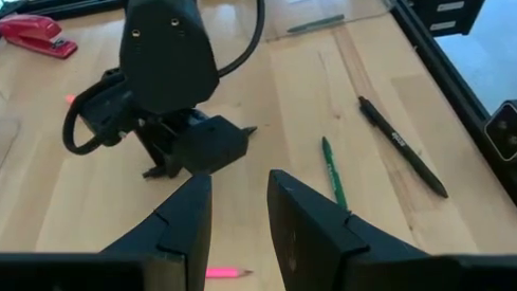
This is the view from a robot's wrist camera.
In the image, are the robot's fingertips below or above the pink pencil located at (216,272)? above
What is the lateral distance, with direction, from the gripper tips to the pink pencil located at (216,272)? left 0.3 cm
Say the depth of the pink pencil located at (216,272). 31.6 cm
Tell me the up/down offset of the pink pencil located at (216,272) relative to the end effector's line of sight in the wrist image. down 17.4 cm
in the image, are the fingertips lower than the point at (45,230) no
